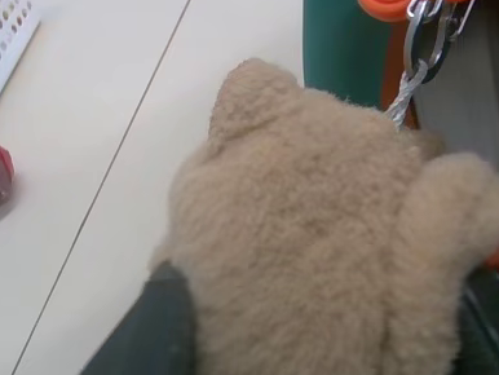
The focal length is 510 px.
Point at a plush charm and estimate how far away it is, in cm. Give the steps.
Location: (313, 339)
Opposite edges: (188, 285), (457, 351)
Size in pixels = sqrt((457 - 188)^2 + (351 - 285)^2) = 277 px
Physical size ≈ 3.8 cm
Distance = focal length * physical size / size in pixels = 510 * 3.8 / 277 = 7.0 cm
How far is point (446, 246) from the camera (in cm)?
7.0
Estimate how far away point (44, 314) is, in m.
0.340
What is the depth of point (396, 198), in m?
0.076
